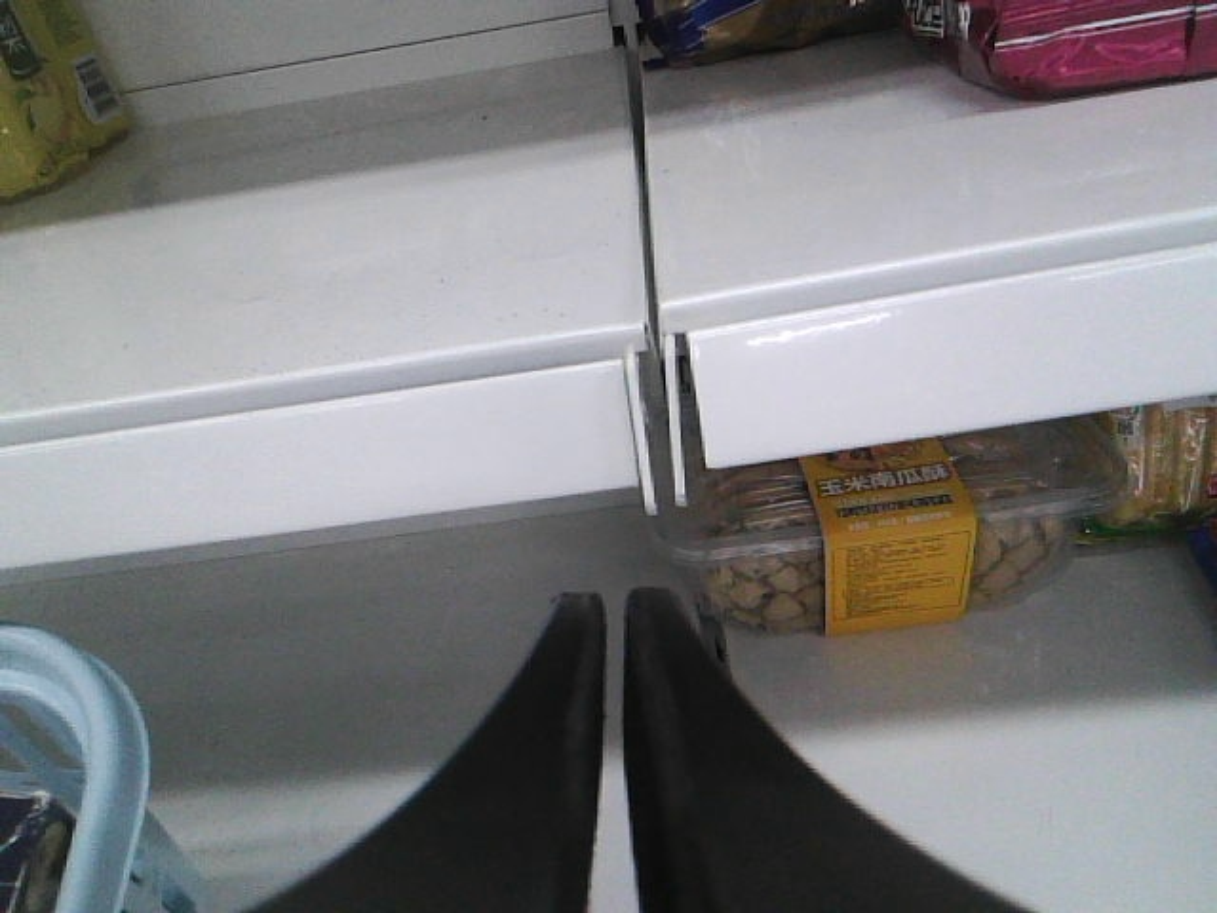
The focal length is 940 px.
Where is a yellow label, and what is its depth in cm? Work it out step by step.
Location: (894, 503)
Endpoints: (825, 545), (975, 523)
Apparent span = √((975 − 825)² + (545 − 523)²) = 152 px
Real span ≈ 6.9 cm
Distance from the camera = focal length × real span ÷ apparent span = 940 × 6.9 ÷ 152 = 42.7 cm
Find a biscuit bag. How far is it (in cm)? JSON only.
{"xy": [61, 109], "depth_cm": 43.3}
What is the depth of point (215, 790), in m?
0.50
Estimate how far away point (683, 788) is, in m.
0.07
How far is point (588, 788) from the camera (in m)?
0.08
